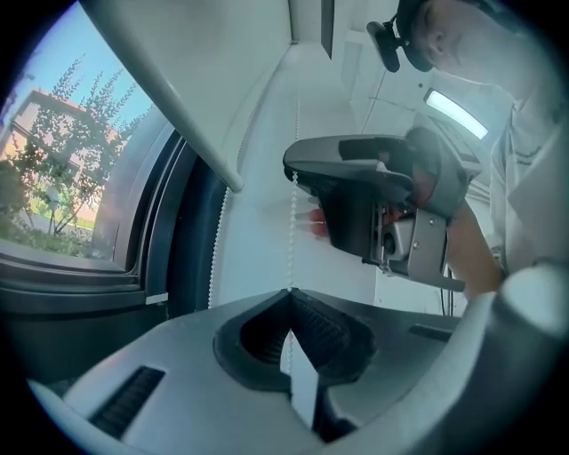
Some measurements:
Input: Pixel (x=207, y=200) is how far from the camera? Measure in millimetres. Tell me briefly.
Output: Roughly 168mm from the viewpoint.
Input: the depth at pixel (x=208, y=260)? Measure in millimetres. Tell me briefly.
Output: Close to 162mm.
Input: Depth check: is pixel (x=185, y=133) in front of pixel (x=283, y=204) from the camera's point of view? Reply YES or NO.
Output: YES
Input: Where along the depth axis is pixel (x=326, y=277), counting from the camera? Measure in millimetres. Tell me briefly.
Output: I'd estimate 163mm.
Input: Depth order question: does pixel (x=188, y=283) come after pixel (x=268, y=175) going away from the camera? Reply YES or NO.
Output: NO
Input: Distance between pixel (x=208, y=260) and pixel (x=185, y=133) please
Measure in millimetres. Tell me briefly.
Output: It's about 152mm.
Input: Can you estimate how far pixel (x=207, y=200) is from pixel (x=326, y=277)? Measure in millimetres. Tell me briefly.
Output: Close to 190mm.
